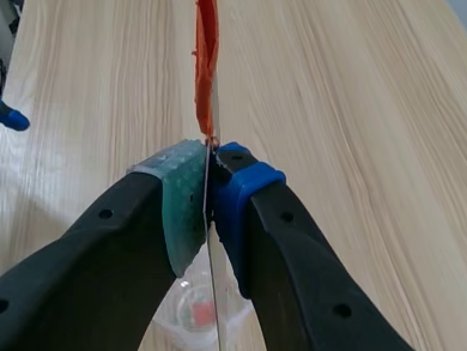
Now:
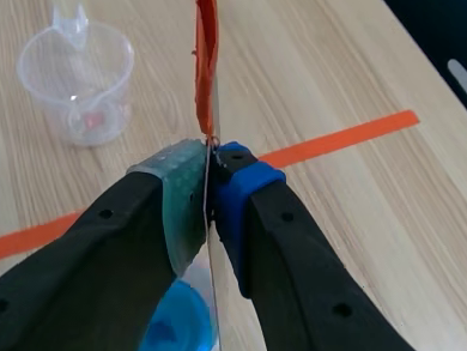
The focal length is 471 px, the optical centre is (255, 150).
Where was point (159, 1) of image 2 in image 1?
[301, 160]
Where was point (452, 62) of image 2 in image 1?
out of view
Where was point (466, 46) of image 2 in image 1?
out of view
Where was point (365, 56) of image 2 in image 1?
out of view
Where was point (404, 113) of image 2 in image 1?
out of view
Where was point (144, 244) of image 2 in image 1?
on the gripper
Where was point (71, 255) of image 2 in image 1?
on the gripper
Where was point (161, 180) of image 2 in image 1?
on the gripper
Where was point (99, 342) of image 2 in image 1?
on the gripper
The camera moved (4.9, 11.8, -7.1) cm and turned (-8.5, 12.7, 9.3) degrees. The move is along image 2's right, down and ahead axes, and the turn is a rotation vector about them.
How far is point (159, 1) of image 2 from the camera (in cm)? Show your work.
In image 1: (301, 160)
Lens distortion: small
With the camera's turn undone = (301, 160) rotated by (8.5, -12.7, -9.3) degrees = (192, 91)
Parallax in y = 91 - 1 = 90 px
Pixels from centre = 91 - 150 = -59 px
Depth = (focal length * move down - pixels from centre * move ahead) / parallax = (471 * 11.8 - (-59) * (-7.1)) / 90 = (5557.8 - 418.9) / 90 = 5138.9 / 90 = 57.1 cm
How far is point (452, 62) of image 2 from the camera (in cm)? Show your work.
In image 1: out of view, so can't triangulate
Depth by eye ≈ 73.5 cm
